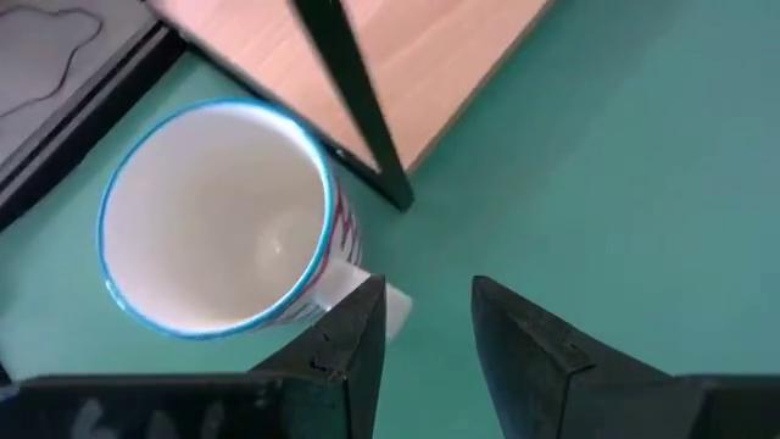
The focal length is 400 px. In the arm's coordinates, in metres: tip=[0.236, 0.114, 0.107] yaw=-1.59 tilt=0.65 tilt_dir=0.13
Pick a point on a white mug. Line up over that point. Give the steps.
White mug: at (232, 249)
Where the gripper would land: (435, 316)
Error right in the image: about -0.103 m
Error up in the image: about 0.033 m
Image right, in the arm's axes = (cos(yaw), sin(yaw)) = (cos(-1.59), sin(-1.59)) = (-0.019, -1.000)
Image up, in the arm's axes = (-sin(yaw), cos(yaw)) = (1.000, -0.019)
Move = error right * image right + error up * image up = -0.103 * (-0.019, -1.000) + 0.033 * (1.000, -0.019) = (0.035, 0.102) m
New position = tip + move = (0.236, 0.114) + (0.035, 0.102) = (0.271, 0.216) m
Distance to move = sqrt(0.035^2 + 0.102^2) = 0.108 m
Lined up already (within 0.02 m)? 0.108 >= 0.02, so no
